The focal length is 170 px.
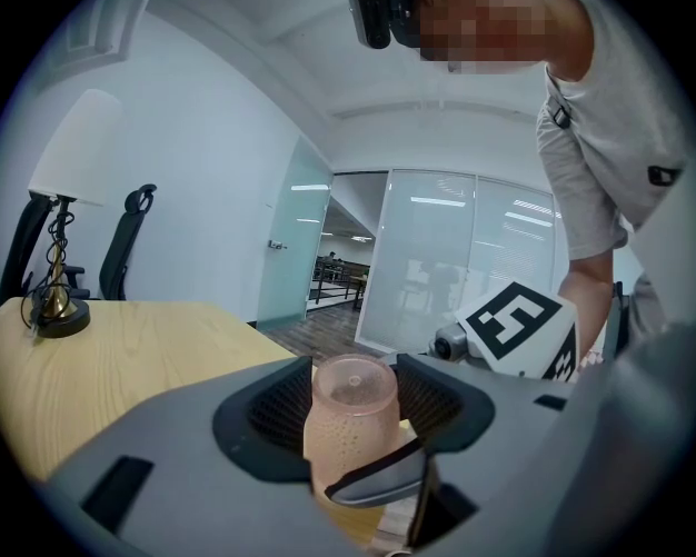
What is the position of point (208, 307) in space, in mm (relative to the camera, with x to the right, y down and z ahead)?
(-387, 82, 387)

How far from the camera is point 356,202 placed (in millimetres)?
3339

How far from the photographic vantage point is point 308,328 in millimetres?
2219

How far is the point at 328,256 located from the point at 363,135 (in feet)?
9.28

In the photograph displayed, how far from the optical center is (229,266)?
1.33m

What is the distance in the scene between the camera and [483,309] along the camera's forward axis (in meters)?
0.11

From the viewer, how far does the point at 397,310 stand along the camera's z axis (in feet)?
6.16

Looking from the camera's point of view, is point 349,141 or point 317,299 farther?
point 317,299

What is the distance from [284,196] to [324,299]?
7.598 ft

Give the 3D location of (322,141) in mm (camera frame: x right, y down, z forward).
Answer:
(-379, -2043, 2081)

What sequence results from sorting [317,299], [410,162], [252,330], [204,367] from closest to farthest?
[204,367] → [252,330] → [410,162] → [317,299]

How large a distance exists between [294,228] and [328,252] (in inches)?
94.68

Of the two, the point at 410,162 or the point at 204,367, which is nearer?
the point at 204,367

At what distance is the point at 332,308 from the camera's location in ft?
11.17

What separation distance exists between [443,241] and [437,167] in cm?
95.8

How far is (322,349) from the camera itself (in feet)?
5.73

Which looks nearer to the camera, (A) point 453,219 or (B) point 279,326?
(A) point 453,219

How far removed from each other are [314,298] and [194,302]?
9.631 ft

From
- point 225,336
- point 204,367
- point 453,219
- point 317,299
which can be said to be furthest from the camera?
point 317,299

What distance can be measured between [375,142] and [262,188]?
1717mm

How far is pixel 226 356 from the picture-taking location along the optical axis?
0.23 metres

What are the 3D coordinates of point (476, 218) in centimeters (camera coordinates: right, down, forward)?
(141.8, -66.2, 152.7)

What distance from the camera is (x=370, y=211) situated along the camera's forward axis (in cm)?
378.8
